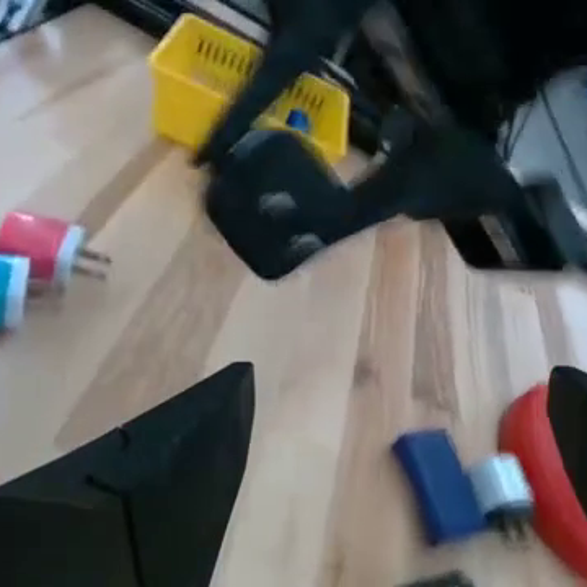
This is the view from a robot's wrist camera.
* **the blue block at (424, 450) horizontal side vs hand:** Right.
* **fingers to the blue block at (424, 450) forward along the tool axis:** 161 millimetres.
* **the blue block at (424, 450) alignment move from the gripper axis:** 30 millimetres right, then 135 millimetres down.
